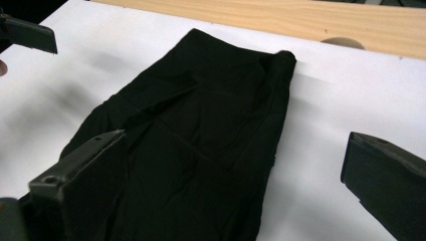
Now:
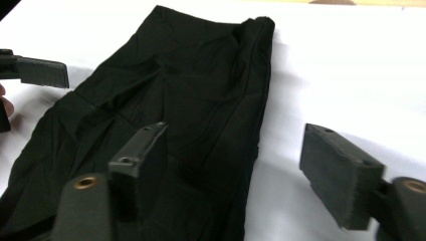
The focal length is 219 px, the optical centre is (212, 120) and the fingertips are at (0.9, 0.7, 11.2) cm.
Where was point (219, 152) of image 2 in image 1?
[246, 156]
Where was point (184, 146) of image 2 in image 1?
[216, 149]
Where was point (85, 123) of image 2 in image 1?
[130, 122]
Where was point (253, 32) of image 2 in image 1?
[279, 65]
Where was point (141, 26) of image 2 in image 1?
[178, 44]
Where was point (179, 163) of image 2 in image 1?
[213, 162]
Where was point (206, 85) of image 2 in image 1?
[236, 102]
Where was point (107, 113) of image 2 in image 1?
[147, 116]
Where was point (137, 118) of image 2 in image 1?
[174, 124]
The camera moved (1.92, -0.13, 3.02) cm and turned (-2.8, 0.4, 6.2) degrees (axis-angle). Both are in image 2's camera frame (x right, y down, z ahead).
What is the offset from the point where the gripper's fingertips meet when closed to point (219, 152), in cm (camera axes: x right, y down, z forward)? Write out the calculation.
Match in image 1: (246, 156)
Lens distortion: small
Without the rotation = (246, 156) rotated by (2.8, -0.4, -6.2) degrees = (247, 141)
Disparity in x = 247 - 219 = 28 px
Pixels from centre = 247 - 212 = 35 px
Depth = (focal length · move right - pixels from centre · move ahead) / disparity = (219 · 1.92 - 35 · 3.02) / 28 = (420.48 - 105.7) / 28 = 314.78 / 28 = 11.2 cm
Right of the camera = (x - centre x) · depth / focal length = (219 - 212) · 11.2 / 219 = 0.4 cm
Down from the camera = (y - centre y) · depth / focal length = (152 - 120) · 11.2 / 219 = 1.6 cm
From the fingertips = (right, down, depth) - fingertips = (0.4, 1.6, 11.2) - (0.9, 0.7, 11.2) = (-0.5, 0.9, 0.0) cm
Would closing now pinch that exact spot? yes
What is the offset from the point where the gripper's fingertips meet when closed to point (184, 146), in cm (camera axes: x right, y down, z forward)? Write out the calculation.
Match in image 1: (216, 149)
Lens distortion: small
Without the rotation = (216, 149) rotated by (2.8, -0.4, -6.2) degrees = (217, 138)
Disparity in x = 217 - 184 = 33 px
Pixels from centre = 217 - 212 = 5 px
Depth = (focal length · move right - pixels from centre · move ahead) / disparity = (219 · 1.92 - 5 · 3.02) / 33 = (420.48 - 15.1) / 33 = 405.38 / 33 = 12.3 cm
Right of the camera = (x - centre x) · depth / focal length = (184 - 212) · 12.3 / 219 = -1.6 cm
Down from the camera = (y - centre y) · depth / focal length = (146 - 120) · 12.3 / 219 = 1.5 cm
From the fingertips = (right, down, depth) - fingertips = (-1.6, 1.5, 12.3) - (0.9, 0.7, 11.2) = (-2.5, 0.8, 1.1) cm
Would closing now pinch that exact spot? maybe
